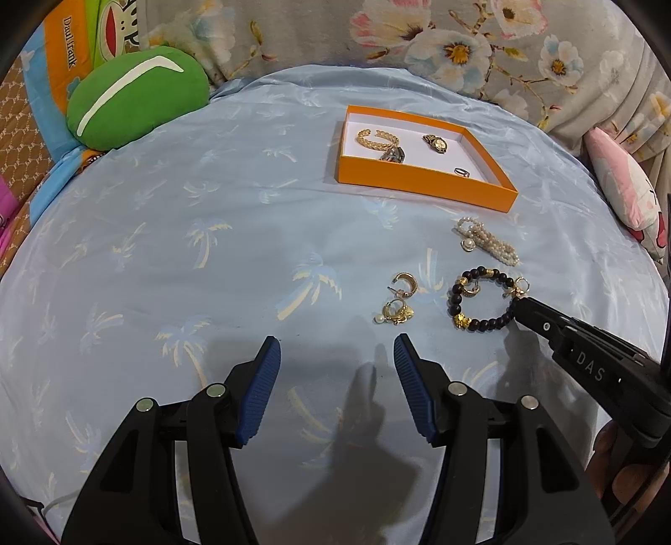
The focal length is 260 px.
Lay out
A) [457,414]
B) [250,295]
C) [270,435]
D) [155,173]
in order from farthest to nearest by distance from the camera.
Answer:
[155,173]
[250,295]
[270,435]
[457,414]

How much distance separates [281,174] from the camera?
25.8 centimetres

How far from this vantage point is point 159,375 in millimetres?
121

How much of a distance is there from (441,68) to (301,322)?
26.17 inches

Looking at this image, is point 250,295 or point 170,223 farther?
point 170,223

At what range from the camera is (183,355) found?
13.1 centimetres

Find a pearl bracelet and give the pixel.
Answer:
[486, 240]

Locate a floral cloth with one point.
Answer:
[460,42]

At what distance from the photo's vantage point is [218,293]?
0.527 feet

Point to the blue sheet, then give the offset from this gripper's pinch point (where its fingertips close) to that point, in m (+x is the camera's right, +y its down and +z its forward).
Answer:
[168, 251], offset (-0.138, -0.051, 0.050)

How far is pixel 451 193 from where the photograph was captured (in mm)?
245

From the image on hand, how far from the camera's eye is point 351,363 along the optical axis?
0.455 ft

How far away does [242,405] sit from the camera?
2.78 inches

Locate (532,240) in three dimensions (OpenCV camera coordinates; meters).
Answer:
(0.220, -0.036, 0.225)

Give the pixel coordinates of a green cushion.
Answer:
[135,97]

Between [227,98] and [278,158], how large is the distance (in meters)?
0.30

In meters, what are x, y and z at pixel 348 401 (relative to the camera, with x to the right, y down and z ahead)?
(0.007, 0.069, 0.125)

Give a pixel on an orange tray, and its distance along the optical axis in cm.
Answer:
(424,186), 24.4 cm

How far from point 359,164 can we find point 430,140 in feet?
0.63

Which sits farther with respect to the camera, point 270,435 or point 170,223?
point 170,223

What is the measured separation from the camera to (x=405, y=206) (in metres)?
0.23

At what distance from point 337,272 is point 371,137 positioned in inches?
10.29

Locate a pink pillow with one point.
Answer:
(625, 184)
